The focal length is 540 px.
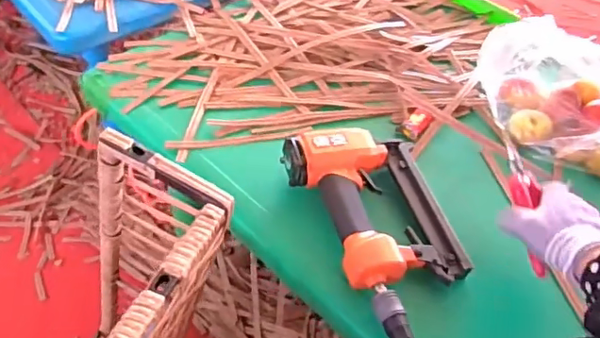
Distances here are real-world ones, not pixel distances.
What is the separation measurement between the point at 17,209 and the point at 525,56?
3.386 feet

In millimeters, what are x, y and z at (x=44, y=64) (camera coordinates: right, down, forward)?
(-703, -287, 1493)

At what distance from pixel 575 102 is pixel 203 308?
0.73m

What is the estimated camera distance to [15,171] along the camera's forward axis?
4.040 feet

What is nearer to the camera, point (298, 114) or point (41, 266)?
point (298, 114)

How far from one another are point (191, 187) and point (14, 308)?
749 millimetres

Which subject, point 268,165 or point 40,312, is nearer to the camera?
point 268,165

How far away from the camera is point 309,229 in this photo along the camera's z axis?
2.044 feet

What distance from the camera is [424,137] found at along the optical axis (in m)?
0.73

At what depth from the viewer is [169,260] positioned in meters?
0.43

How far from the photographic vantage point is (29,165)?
49.00 inches

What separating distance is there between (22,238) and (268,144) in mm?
713

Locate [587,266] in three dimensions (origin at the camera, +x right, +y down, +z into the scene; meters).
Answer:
(0.241, 0.082, 0.455)

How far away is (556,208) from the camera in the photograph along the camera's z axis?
1.689 ft

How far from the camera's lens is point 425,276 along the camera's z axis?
60.9 centimetres

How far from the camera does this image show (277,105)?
2.498 feet

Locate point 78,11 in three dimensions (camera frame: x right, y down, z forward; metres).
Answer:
(-0.340, -0.241, 0.833)

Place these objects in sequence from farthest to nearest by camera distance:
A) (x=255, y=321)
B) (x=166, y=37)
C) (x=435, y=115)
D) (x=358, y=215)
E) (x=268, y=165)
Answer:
(x=255, y=321)
(x=166, y=37)
(x=435, y=115)
(x=268, y=165)
(x=358, y=215)

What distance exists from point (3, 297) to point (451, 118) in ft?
2.90

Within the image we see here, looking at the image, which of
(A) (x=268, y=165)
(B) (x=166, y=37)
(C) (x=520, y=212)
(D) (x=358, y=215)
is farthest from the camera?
(B) (x=166, y=37)

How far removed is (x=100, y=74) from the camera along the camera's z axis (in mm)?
769

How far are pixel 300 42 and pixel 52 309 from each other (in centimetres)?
69.1

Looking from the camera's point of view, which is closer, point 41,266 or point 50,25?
point 50,25
